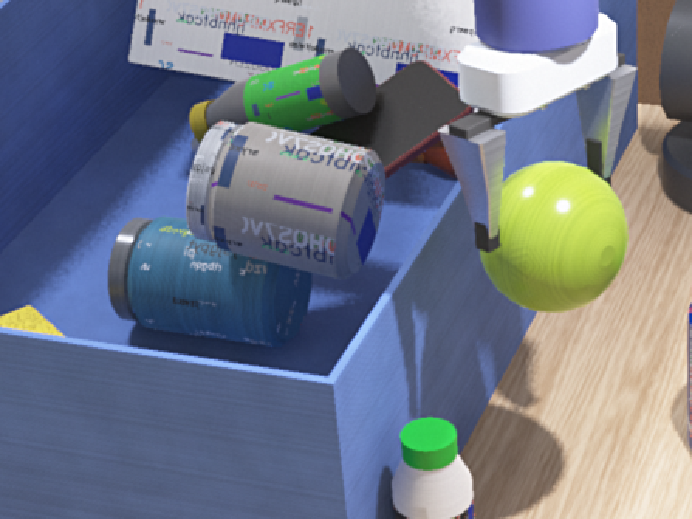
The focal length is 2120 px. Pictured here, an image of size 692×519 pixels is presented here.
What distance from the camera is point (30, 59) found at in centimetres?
153.4

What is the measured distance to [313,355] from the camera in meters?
1.384

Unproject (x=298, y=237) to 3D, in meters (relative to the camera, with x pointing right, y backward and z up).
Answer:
(-0.029, -1.279, 0.013)

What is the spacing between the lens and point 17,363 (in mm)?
1136

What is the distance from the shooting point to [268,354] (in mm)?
1390

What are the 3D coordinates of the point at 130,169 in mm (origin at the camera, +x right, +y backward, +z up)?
(-164, -1620, 68)

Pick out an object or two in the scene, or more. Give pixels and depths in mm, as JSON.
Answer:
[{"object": "bottle", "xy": [294, 95], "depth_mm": 1392}, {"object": "jar", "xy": [287, 197], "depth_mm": 1275}]

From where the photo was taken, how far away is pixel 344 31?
1515 millimetres

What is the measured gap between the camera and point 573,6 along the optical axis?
1.054 metres

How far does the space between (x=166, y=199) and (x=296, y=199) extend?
1.051ft

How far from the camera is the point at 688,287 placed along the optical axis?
1422mm

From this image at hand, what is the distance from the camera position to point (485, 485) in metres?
1.257
